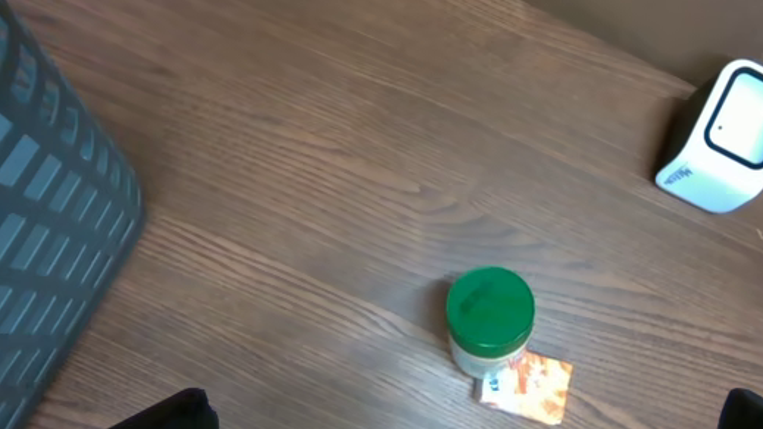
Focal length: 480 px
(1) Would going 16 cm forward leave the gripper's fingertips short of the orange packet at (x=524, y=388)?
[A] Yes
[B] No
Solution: A
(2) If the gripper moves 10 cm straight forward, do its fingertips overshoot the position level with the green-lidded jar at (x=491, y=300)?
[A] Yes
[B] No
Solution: B
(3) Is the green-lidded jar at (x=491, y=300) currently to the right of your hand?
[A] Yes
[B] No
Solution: A
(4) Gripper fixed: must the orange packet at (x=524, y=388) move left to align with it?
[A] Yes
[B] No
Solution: A
